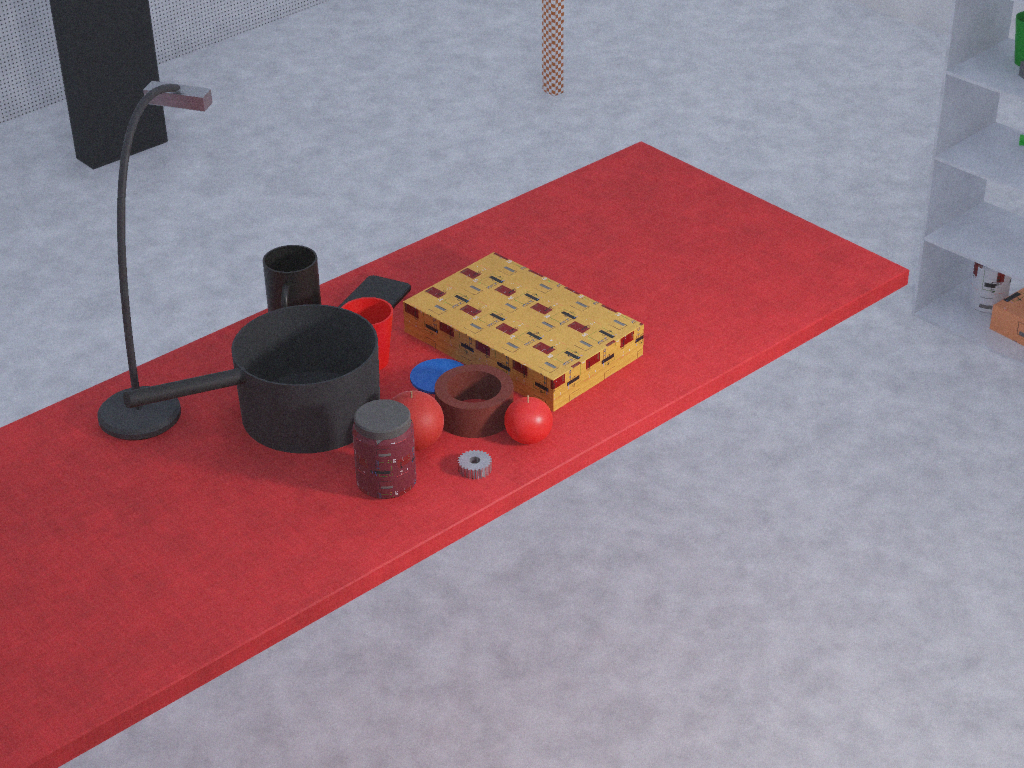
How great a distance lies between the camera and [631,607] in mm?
3509

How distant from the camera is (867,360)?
418.3cm

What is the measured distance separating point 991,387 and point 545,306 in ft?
5.723

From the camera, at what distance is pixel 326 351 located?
262.0cm

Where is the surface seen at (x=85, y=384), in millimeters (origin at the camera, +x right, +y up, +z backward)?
(-968, -1, -4151)

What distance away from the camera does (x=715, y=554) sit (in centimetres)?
363.3

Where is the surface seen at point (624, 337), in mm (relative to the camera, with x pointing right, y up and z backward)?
(161, 66, -2615)

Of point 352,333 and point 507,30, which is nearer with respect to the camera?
point 352,333

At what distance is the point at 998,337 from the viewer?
4.239m

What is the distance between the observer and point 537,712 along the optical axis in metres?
3.284

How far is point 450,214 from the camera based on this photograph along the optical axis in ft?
15.625

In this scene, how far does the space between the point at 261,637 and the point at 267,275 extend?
676 mm

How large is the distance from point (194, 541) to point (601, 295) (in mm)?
792

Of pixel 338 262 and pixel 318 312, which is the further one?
pixel 338 262

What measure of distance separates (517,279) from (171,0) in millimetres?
3080

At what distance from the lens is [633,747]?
3210 mm

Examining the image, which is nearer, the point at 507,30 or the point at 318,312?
the point at 318,312

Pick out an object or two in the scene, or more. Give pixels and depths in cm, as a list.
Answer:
- box (524, 329): 263.1 cm
- pot (293, 359): 262.3 cm
